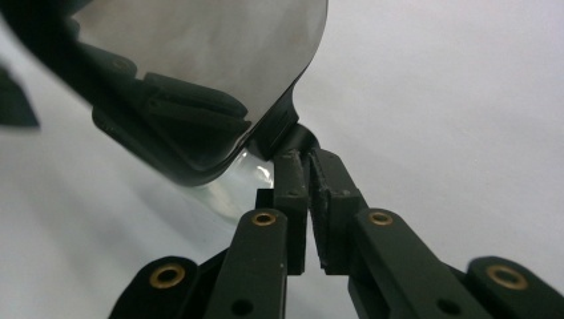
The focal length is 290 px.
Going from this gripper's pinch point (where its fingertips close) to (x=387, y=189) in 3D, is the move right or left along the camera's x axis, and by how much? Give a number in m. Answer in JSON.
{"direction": "right", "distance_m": 0.052}

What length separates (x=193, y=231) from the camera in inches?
7.11

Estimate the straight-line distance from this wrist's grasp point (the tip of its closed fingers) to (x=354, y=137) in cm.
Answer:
8.7

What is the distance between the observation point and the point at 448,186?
0.16m

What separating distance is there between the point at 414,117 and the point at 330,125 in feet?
0.17

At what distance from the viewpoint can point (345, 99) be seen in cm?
20.4

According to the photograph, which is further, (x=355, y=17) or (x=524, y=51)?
(x=355, y=17)

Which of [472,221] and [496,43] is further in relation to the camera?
[496,43]

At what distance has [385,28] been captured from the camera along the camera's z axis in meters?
0.23

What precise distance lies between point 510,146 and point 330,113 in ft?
0.35

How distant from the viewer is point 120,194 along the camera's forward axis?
20.8 centimetres

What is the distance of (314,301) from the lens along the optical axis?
0.481 ft

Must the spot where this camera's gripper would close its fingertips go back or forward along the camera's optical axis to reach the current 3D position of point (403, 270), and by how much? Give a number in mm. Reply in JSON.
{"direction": "back", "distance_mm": 61}

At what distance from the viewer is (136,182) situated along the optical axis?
0.21 m

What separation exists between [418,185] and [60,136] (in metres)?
0.29

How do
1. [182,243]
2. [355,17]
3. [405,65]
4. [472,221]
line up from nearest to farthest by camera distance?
[472,221] → [182,243] → [405,65] → [355,17]

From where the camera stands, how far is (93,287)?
0.18m

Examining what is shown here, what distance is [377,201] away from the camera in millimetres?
164

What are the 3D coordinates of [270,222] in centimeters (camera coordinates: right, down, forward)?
(-0.3, 1.5, 6.7)

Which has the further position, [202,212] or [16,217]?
[16,217]

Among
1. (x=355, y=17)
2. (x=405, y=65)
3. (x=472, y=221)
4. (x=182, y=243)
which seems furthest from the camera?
(x=355, y=17)

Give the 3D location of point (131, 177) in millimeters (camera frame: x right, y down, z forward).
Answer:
(-111, 14, 213)

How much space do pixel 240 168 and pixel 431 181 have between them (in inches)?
4.63

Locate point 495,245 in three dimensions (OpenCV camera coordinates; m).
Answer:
(0.105, 0.042, 0.140)

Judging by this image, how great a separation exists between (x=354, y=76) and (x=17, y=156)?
0.29 metres

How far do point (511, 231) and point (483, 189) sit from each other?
0.078 feet

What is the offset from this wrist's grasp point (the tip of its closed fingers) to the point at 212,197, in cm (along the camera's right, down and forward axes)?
(-5.4, 1.9, 7.7)
